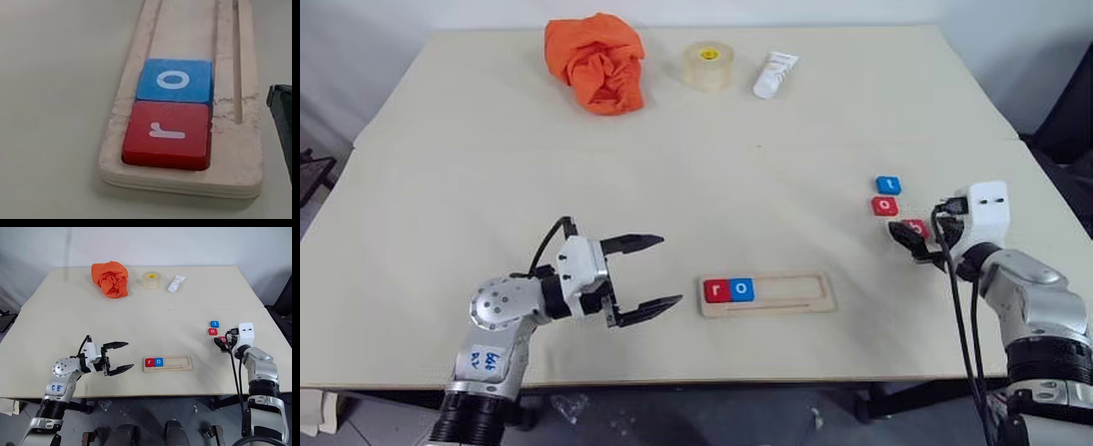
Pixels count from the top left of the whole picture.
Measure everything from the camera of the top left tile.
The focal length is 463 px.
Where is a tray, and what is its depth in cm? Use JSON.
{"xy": [247, 137], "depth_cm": 17.5}
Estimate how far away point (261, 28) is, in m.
0.245
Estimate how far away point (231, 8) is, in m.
0.256
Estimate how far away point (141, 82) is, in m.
0.207
